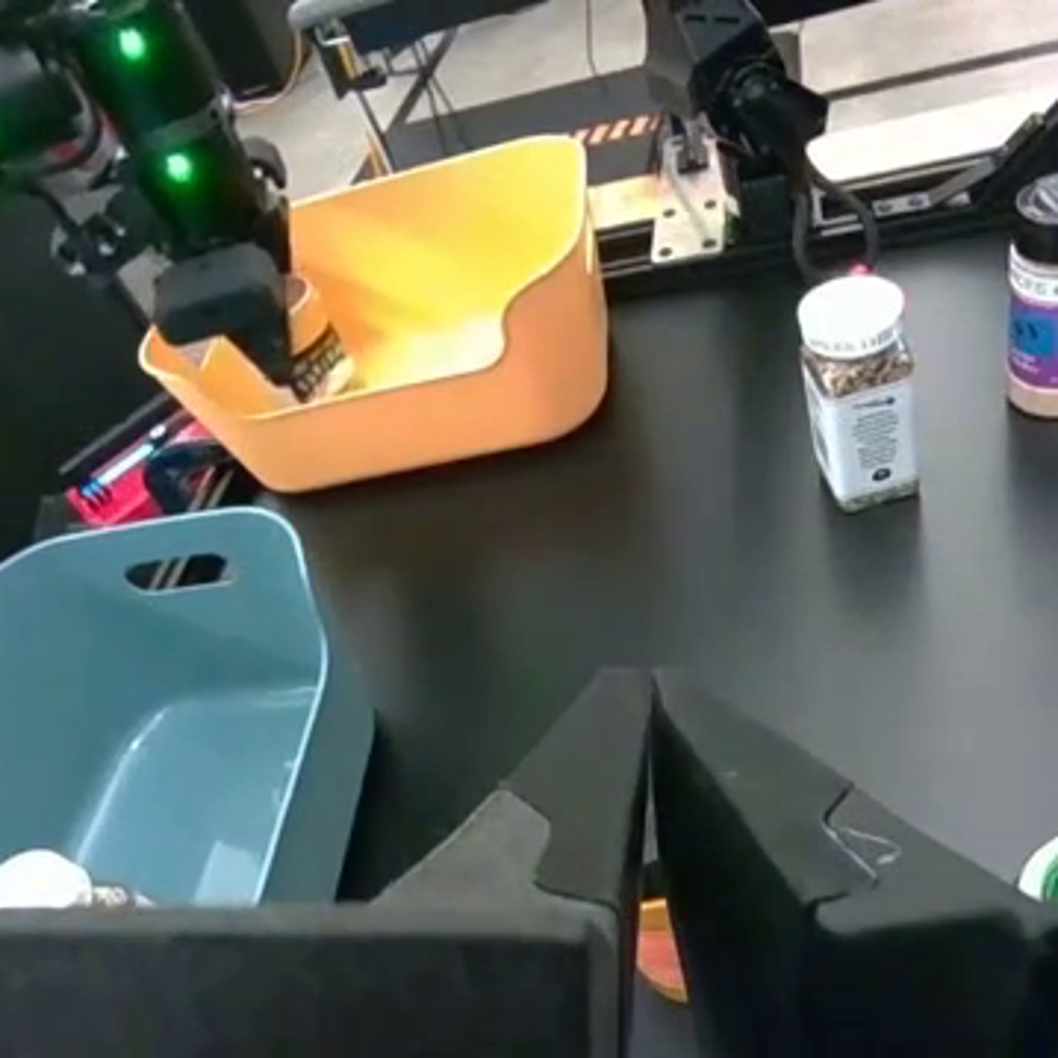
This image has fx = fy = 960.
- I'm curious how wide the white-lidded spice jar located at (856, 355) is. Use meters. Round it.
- Approximately 0.05 m
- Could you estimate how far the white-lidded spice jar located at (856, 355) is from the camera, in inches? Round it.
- Approximately 16 in
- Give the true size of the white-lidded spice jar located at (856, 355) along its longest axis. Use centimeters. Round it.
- Approximately 11 cm
